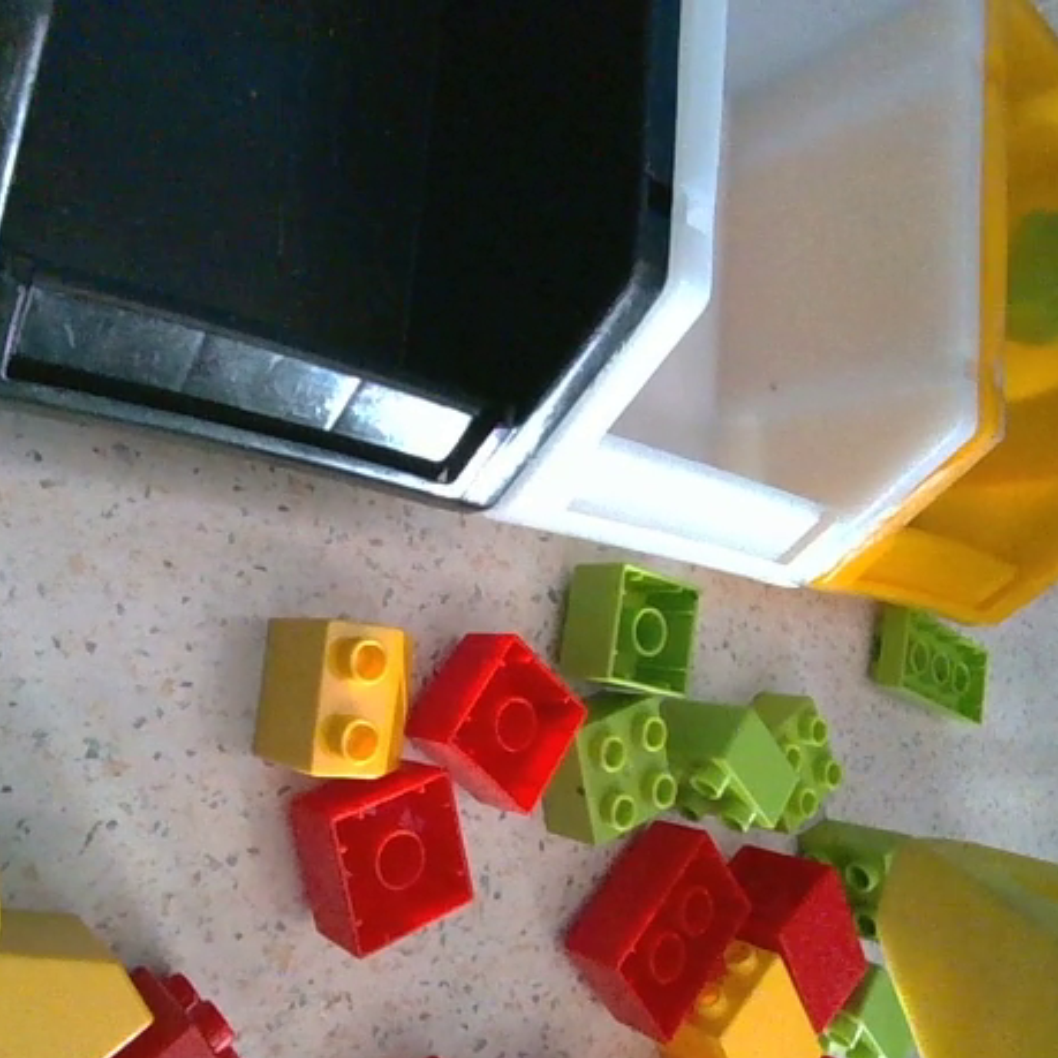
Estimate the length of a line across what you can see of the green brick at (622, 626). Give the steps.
Actual size ~ 3.7 cm
Opposite edges: (564, 619), (692, 636)
Apparent size = sqrt((692 - 564)**2 + (636 - 619)**2) = 129 px
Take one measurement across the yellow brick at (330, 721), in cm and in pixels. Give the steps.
Actual size ~ 3.0 cm
Opposite edges: (324, 774), (343, 623)
Apparent size = sqrt((343 - 324)**2 + (774 - 623)**2) = 152 px
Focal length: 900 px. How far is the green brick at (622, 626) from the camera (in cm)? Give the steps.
Distance = focal length * actual size / apparent size = 900 * 3.7 / 129 = 25.8 cm
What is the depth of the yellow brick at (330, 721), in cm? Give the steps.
Distance = focal length * actual size / apparent size = 900 * 3.0 / 152 = 17.8 cm
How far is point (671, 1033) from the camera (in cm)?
23.6
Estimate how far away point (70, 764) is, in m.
0.180
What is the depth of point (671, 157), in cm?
17.3
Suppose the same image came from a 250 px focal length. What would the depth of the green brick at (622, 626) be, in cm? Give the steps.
Distance = focal length * actual size / apparent size = 250 * 3.7 / 129 = 7.2 cm
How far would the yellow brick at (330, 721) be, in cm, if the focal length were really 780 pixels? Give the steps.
Distance = focal length * actual size / apparent size = 780 * 3.0 / 152 = 15.4 cm
